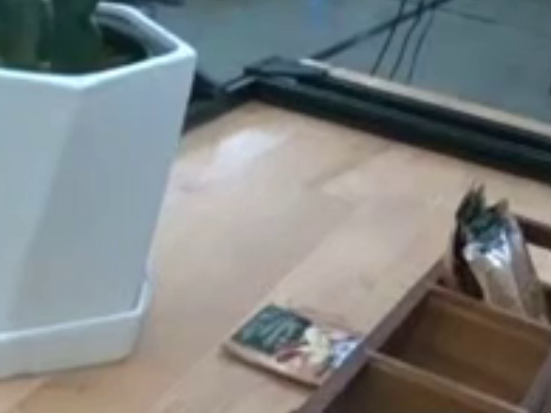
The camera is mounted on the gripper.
does pixel (x=255, y=287) sit further than 300 millimetres away from the lens
Write 1 for yes and 0 for no.
1
Can you tell how far pixel (x=193, y=405) is from the camera? (Unit: millimeters) A rough figure will do.
approximately 401 millimetres
How much farther into the scene does pixel (x=283, y=338) lie than pixel (x=72, y=32)? (Unit: millimeters) A rough figure will do.
approximately 91 millimetres
